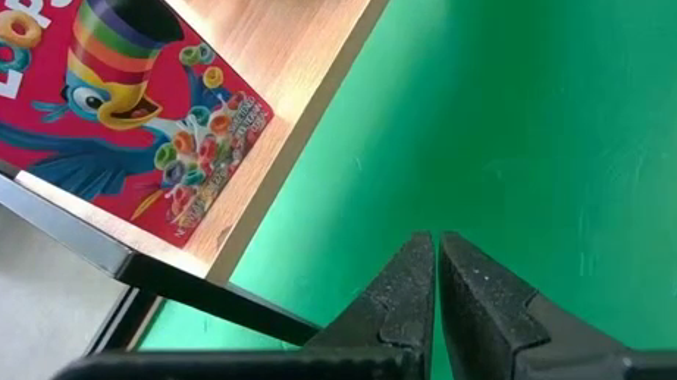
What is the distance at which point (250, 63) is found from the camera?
0.818 feet

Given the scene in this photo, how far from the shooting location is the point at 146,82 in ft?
0.575

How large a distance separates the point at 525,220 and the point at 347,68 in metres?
0.151

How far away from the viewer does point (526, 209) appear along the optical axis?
0.958ft

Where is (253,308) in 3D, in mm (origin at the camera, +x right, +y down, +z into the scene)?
(-36, 52, 216)

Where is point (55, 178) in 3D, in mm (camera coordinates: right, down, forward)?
(-92, -4, 165)

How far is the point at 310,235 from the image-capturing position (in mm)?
370

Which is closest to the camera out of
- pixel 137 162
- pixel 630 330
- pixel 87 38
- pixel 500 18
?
pixel 87 38

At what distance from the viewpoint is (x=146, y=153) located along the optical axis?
0.184 metres

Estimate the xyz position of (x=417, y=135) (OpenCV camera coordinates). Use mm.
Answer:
(62, -42, 362)

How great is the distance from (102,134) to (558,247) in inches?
9.44

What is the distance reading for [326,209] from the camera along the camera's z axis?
374 mm

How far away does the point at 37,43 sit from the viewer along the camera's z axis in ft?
0.492

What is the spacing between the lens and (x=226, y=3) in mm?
293

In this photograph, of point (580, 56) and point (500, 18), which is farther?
point (500, 18)

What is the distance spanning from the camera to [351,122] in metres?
0.404

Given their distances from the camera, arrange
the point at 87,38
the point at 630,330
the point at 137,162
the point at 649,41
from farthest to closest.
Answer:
the point at 649,41 → the point at 630,330 → the point at 137,162 → the point at 87,38

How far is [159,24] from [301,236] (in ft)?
0.742

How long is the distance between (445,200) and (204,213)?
0.173 metres

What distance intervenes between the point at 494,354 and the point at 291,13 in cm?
22.6

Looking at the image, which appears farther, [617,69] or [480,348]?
[617,69]

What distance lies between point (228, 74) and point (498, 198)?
0.629ft

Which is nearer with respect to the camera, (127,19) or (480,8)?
(127,19)
